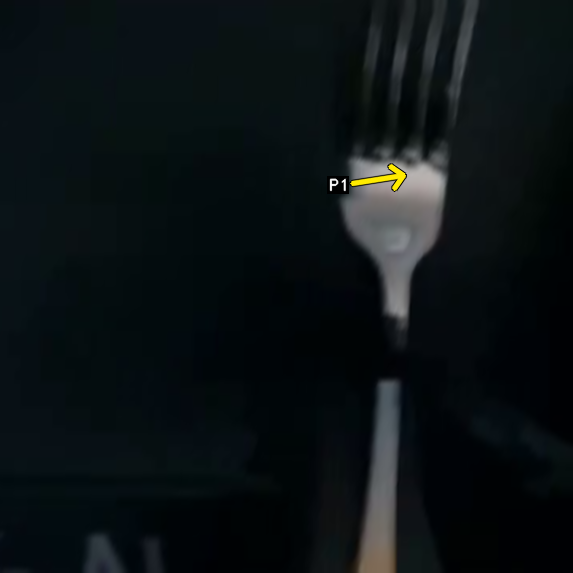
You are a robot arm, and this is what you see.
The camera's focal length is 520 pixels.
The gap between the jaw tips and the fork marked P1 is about 1.7 inches.
